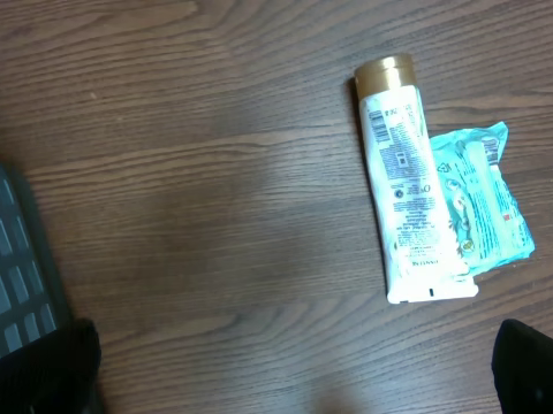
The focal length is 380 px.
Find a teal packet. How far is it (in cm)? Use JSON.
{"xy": [489, 225], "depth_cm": 31.9}
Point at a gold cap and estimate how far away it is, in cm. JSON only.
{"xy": [384, 74], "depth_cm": 29.3}
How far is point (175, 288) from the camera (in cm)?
34.7
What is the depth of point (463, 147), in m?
0.319
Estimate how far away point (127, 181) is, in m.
0.337
